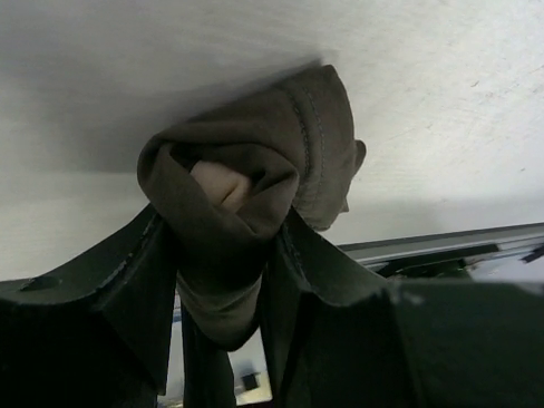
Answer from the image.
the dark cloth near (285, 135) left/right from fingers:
Right 0.018 m.
